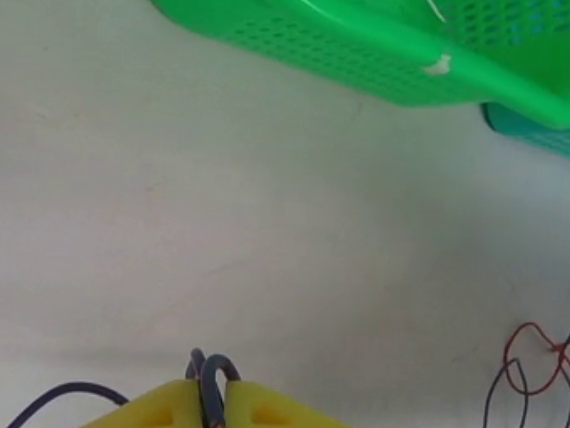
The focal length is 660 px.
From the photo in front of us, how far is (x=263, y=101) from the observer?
0.316 m

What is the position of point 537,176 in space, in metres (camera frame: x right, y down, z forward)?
(0.174, -0.027, 0.481)

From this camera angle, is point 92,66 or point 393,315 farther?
point 393,315

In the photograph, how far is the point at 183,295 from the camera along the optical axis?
27.1 cm

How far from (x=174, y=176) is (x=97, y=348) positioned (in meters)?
0.078

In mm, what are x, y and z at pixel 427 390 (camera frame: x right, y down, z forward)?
(74, 93, 366)

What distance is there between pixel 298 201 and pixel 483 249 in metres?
0.154

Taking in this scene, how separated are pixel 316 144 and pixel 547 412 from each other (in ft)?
0.787

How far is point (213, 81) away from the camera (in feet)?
0.976

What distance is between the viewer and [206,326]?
276mm

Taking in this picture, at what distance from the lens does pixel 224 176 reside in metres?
0.294

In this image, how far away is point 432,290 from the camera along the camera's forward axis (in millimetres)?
381

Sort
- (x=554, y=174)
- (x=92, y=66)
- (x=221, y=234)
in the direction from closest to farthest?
(x=92, y=66) < (x=221, y=234) < (x=554, y=174)

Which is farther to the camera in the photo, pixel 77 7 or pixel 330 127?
pixel 330 127

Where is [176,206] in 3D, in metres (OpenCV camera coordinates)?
(-0.046, -0.003, 0.275)

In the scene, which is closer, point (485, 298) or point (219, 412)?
point (219, 412)

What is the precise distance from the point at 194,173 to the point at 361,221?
106 millimetres

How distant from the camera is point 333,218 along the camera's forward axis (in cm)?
33.7

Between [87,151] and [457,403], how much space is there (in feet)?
0.822

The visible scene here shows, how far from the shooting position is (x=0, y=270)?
0.222 meters

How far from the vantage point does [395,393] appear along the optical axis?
1.143 ft

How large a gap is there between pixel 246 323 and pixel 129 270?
0.062 meters

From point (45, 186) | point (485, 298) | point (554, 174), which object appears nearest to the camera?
point (45, 186)
